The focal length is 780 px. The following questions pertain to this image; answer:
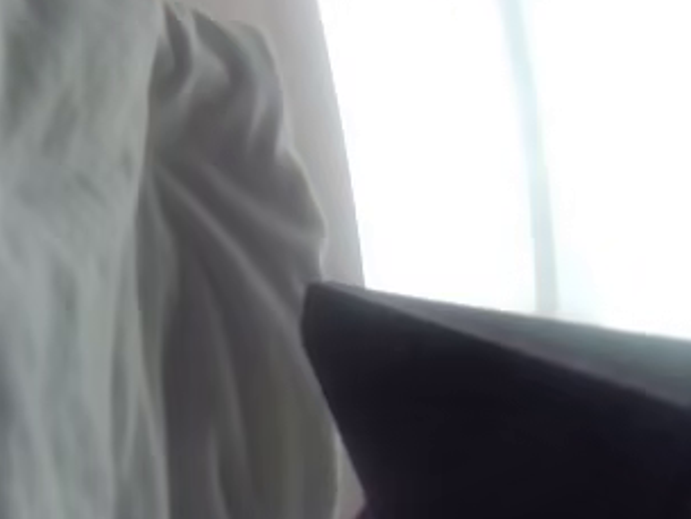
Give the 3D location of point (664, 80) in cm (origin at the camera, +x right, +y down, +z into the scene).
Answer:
(25.6, -11.9, 55.9)

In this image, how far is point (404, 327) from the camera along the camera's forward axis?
86 millimetres

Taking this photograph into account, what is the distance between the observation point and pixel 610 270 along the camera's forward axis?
0.63 meters

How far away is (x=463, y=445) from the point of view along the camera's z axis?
0.08 meters

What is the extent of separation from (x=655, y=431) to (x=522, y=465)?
18 millimetres

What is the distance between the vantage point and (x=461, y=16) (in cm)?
56.7

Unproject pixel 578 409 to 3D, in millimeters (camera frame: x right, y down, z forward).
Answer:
(20, 13, 64)

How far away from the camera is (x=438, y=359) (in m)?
0.08

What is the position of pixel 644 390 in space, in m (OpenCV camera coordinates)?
(0.024, 0.011, 0.058)

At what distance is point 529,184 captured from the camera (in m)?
0.61

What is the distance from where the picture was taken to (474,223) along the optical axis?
2.029ft

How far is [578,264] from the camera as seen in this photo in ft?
2.07

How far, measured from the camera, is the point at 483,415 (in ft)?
0.25
